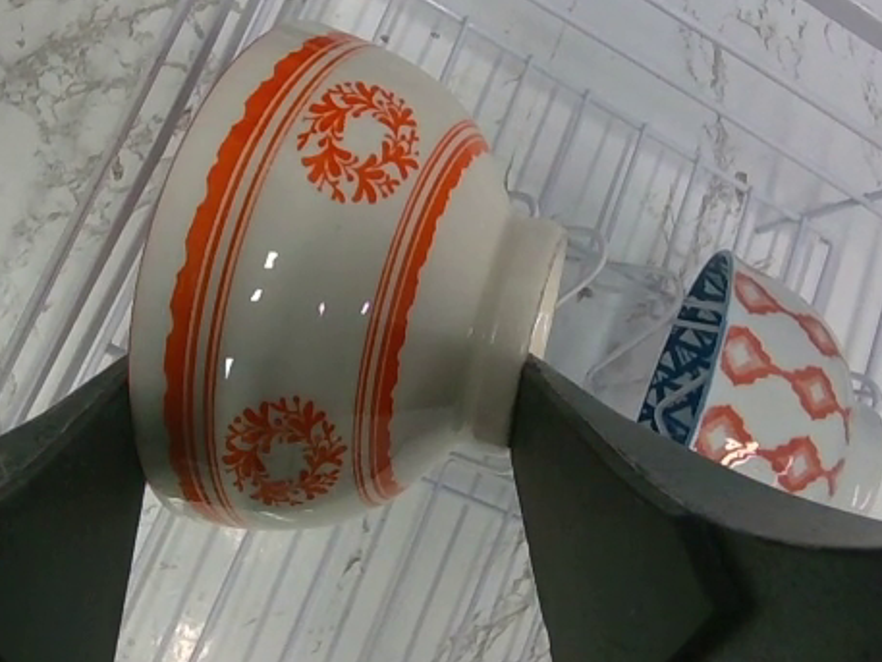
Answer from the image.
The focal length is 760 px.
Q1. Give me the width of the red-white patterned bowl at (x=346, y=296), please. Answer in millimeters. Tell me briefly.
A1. In reality, the red-white patterned bowl at (x=346, y=296) is 69 millimeters wide.

